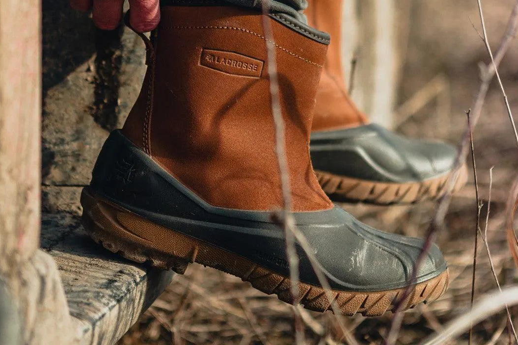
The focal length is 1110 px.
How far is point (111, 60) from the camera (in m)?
1.091
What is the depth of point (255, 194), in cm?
92.8
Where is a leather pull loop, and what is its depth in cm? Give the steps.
Location: (142, 37)
Edges: (125, 13), (150, 60)
Size in the image = sqrt((150 - 125)^2 + (60 - 13)^2) = 53 px
Physical size ≈ 4.6 cm
Depth = focal length * physical size / size in the image = 1110 * 4.6 / 53 = 96.3 cm
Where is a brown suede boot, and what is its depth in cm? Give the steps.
Location: (234, 171)
Edges: (146, 77), (382, 312)
Size in the image = sqrt((382 - 146)^2 + (312 - 77)^2) = 333 px
Physical size ≈ 27.9 cm
Depth = focal length * physical size / size in the image = 1110 * 27.9 / 333 = 93.0 cm
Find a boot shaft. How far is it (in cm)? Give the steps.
Location: (230, 107)
Edges: (180, 6), (279, 206)
Size in the image = sqrt((279 - 180)^2 + (206 - 6)^2) = 223 px
Physical size ≈ 18.7 cm
Depth = focal length * physical size / size in the image = 1110 * 18.7 / 223 = 93.1 cm
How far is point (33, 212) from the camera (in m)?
0.736
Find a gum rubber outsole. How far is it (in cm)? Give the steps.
Location: (210, 255)
Edges: (84, 223), (437, 297)
Size in the image = sqrt((437 - 84)^2 + (297 - 223)^2) = 361 px
Physical size ≈ 30.3 cm
Depth = focal length * physical size / size in the image = 1110 * 30.3 / 361 = 93.2 cm
